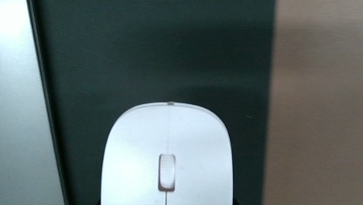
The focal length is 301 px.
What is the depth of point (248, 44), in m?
0.21
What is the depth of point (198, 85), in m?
0.21
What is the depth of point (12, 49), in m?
0.19
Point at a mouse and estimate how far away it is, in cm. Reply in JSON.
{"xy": [168, 176], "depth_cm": 12.6}
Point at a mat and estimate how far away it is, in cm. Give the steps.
Position in the image: (153, 36)
Opposite edges: (49, 95), (268, 97)
Size in the image = √((268 − 49)² + (97 − 95)²) = 219 px
Physical size ≈ 15.5 cm
Distance from the camera = focal length × physical size ÷ size in the image = 301 × 15.5 ÷ 219 = 21.3 cm
